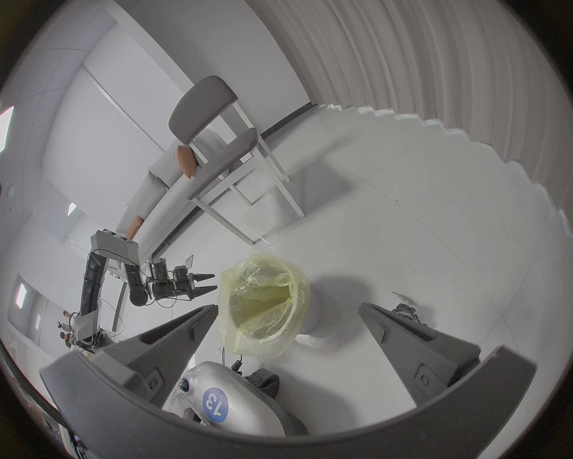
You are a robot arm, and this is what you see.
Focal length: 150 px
> Depth to pixel (391, 126), please. Reply in plain English.
The photo places pixel (391, 126) at a depth of 803 mm.
> Distance of pixel (370, 176) from camera < 400 mm?
No
> What's the depth of pixel (367, 184) in this frame? Reply in plain English.
Relative to the camera, pixel (367, 184) sits at a depth of 676 mm.
